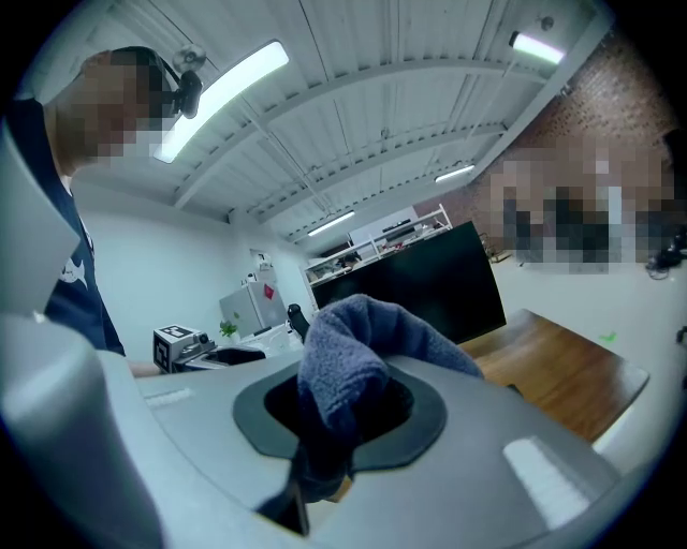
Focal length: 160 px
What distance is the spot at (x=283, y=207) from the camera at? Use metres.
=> From the viewpoint of this photo, the spot at (x=283, y=207) is 2.72 m away.
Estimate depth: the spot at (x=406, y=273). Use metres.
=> In this image, the depth of the spot at (x=406, y=273) is roughly 0.49 m.
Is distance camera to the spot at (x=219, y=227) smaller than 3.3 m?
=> yes
